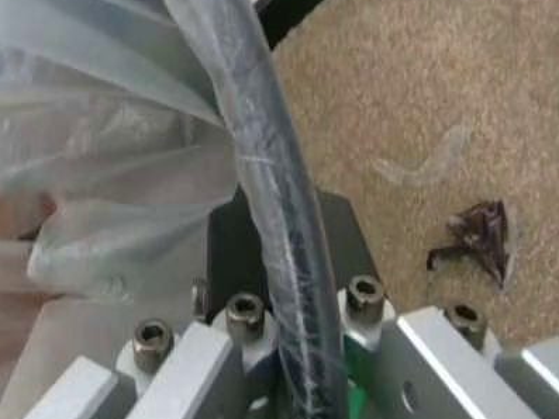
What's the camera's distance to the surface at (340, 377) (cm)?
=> 8.9 centimeters
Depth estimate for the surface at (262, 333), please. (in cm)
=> 9.5 centimeters
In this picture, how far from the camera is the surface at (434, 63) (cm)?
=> 41.0 centimeters
